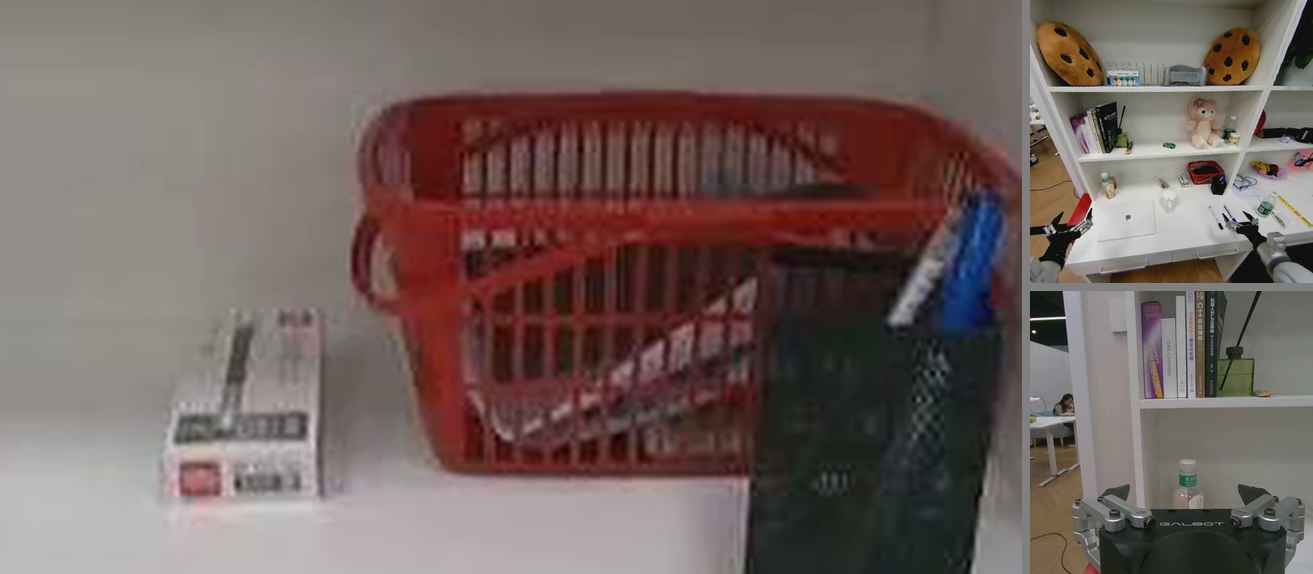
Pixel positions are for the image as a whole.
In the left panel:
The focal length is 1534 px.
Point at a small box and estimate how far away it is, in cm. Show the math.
Pixel: (247, 404)
Edge pixels: (173, 408), (322, 408)
Size in pixels = 322 − 173 = 149 px
Actual size ≈ 5.8 cm
Distance = focal length × actual size ÷ size in pixels = 1534 × 5.8 ÷ 149 = 59.7 cm
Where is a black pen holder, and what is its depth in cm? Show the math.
Pixel: (872, 470)
Edge pixels: (753, 438), (988, 454)
Size in pixels = √((988 − 753)² + (454 − 438)²) = 236 px
Actual size ≈ 7.0 cm
Distance = focal length × actual size ÷ size in pixels = 1534 × 7.0 ÷ 236 = 45.5 cm
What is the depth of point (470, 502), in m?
0.58
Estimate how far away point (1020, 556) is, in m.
0.54
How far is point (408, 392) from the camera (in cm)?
66.9
